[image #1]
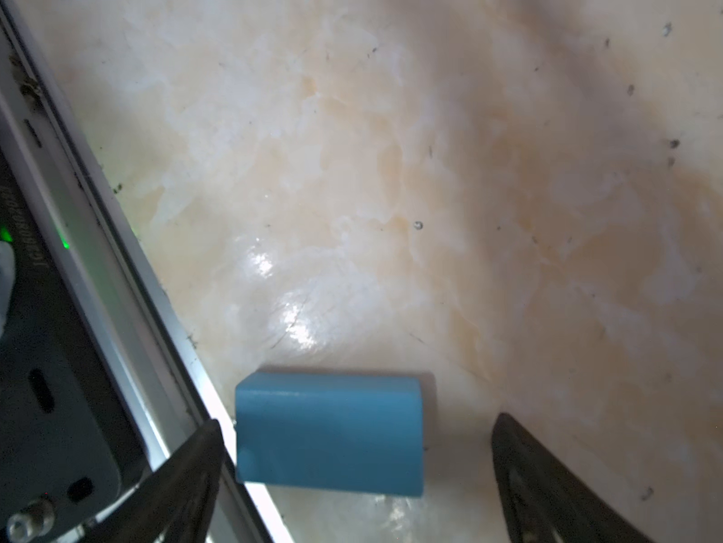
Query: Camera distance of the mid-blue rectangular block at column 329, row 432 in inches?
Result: 3.6 inches
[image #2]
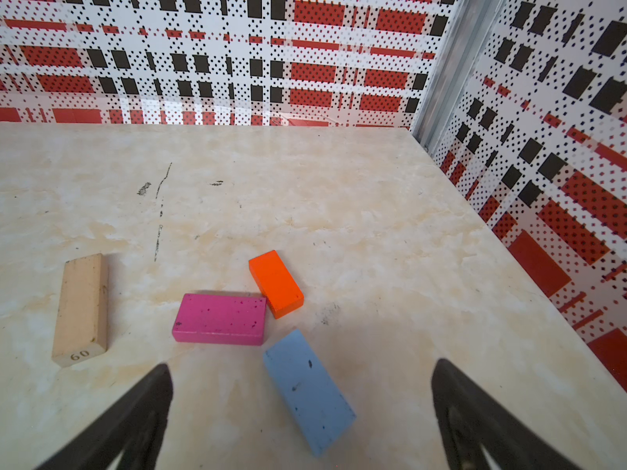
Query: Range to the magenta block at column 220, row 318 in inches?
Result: 7.1 inches
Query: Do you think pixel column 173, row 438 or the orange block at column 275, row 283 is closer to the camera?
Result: pixel column 173, row 438
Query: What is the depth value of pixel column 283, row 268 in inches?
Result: 8.6 inches
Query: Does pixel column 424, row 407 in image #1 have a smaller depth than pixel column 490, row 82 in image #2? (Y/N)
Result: Y
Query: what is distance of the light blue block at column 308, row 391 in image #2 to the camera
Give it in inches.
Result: 6.3 inches
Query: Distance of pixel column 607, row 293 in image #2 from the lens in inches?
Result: 10.2 inches
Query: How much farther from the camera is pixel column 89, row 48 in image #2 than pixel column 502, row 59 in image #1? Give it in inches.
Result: 9.3 inches
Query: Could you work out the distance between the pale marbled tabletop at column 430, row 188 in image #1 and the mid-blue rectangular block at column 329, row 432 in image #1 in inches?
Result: 3.1 inches
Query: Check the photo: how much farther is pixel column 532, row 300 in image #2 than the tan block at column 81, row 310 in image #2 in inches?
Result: 3.1 inches
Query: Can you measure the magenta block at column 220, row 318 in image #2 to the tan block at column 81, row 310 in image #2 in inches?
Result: 3.7 inches
